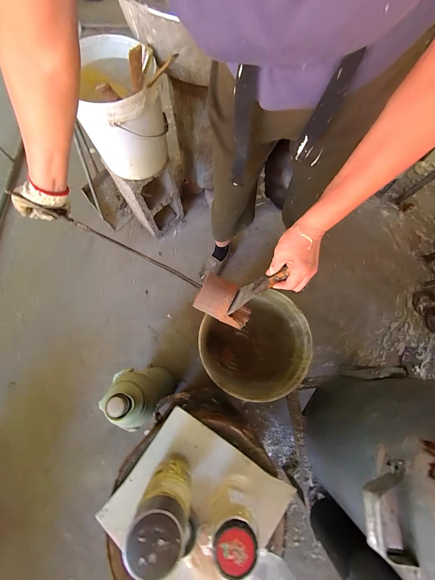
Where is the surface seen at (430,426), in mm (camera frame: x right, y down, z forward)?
(321, 206, 345)

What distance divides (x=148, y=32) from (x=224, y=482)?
1.046 meters

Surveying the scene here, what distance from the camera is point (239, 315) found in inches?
22.26

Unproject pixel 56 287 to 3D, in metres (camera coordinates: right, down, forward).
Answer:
(-0.780, -0.014, 1.113)

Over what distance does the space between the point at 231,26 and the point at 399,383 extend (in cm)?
62.2

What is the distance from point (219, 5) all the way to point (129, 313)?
1018 millimetres

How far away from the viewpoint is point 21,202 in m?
0.467

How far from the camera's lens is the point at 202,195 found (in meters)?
1.220

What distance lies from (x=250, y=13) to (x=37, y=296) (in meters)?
1.297

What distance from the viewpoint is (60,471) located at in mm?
871

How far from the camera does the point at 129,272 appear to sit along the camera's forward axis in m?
1.120

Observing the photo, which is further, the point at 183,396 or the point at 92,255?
the point at 92,255

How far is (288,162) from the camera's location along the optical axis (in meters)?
1.031

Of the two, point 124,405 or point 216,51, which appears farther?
point 124,405

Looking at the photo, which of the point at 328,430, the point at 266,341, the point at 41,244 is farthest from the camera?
the point at 41,244

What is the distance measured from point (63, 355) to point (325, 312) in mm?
1243

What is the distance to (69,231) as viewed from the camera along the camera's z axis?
45.29 inches

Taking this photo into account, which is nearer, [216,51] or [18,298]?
[216,51]

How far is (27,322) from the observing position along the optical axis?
1063mm

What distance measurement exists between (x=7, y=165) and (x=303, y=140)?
5.186 feet

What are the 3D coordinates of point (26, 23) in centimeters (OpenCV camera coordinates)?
(-20.5, -28.5, 24.5)

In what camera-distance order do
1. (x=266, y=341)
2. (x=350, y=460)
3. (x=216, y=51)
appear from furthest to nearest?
(x=266, y=341)
(x=350, y=460)
(x=216, y=51)

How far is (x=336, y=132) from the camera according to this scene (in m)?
0.489
